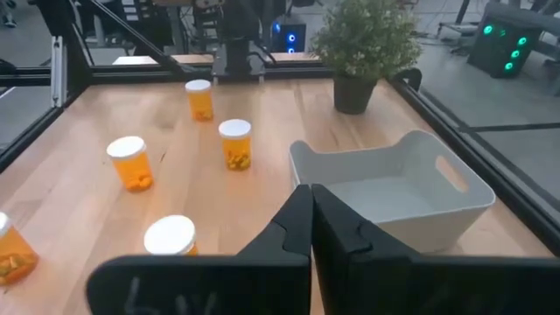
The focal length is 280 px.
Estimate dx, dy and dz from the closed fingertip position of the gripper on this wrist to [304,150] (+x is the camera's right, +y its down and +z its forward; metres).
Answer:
(0.024, -0.028, 0.252)

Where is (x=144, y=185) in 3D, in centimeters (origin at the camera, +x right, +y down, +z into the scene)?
(-18.4, 3.9, 39.1)

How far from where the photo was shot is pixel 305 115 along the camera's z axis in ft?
1.826

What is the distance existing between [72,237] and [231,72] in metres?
0.468

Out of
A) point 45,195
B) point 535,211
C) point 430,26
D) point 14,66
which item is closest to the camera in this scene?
point 535,211

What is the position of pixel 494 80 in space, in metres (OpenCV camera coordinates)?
(2.536, -0.906, 3.259)

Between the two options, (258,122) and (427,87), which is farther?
(427,87)

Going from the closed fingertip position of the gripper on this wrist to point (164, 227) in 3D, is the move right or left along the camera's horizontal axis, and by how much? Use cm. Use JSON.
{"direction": "left", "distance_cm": 11.7}

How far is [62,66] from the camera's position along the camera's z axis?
1.910 feet

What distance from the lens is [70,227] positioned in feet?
1.111

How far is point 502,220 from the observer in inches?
13.84

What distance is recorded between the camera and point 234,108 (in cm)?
57.7

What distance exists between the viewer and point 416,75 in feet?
2.178

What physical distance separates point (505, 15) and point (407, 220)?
4379mm

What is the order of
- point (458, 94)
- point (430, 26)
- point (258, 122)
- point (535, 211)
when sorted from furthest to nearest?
point (430, 26) → point (458, 94) → point (258, 122) → point (535, 211)

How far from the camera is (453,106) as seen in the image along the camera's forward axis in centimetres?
272.6

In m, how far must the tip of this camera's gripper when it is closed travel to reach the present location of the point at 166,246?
0.186

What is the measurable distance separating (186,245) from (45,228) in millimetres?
216

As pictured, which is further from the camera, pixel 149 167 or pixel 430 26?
pixel 430 26

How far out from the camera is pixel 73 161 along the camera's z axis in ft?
1.431

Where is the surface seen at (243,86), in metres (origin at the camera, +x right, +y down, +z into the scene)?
(-0.079, -0.167, 0.660)

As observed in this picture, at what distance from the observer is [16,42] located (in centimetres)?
296.2

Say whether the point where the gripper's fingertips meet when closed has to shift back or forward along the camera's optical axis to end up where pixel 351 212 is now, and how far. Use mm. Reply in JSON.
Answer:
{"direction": "back", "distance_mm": 28}

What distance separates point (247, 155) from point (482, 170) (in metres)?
0.346

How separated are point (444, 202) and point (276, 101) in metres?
0.376

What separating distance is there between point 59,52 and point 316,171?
59.4 centimetres
